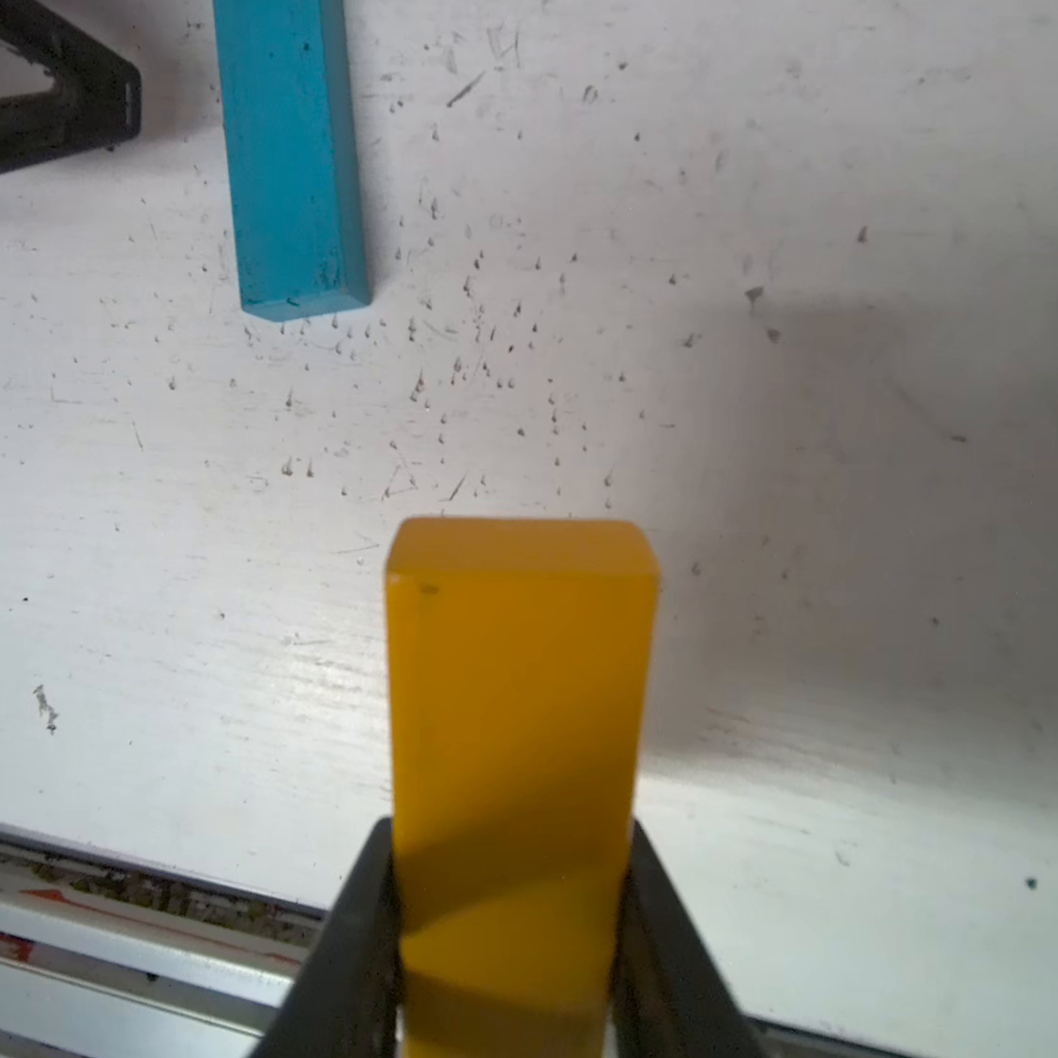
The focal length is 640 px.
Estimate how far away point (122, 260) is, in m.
0.18
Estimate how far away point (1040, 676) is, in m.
0.14
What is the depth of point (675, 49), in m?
0.15
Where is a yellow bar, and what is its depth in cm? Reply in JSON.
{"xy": [520, 604], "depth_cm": 6.8}
